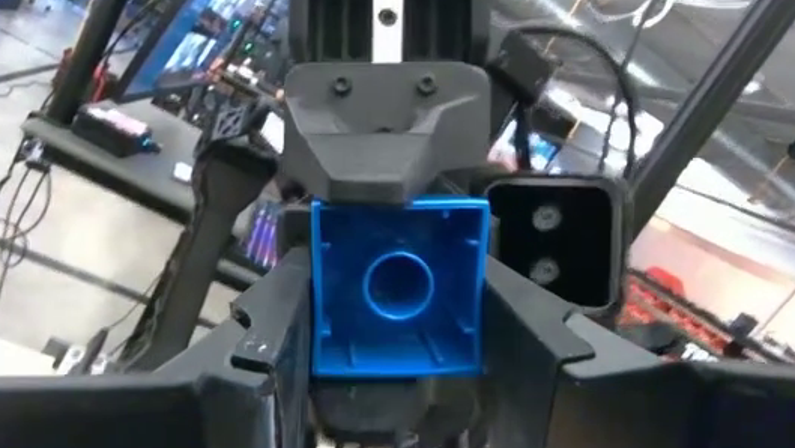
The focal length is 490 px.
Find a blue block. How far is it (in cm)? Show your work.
Pixel: (397, 256)
Edge pixels: (313, 287), (481, 287)
Apparent size = 481 - 313 = 168 px
Physical size ≈ 3.0 cm
Depth = focal length * physical size / apparent size = 490 * 3.0 / 168 = 8.8 cm
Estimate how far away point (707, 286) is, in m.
3.93
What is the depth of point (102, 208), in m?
2.82
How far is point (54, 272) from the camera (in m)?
2.10
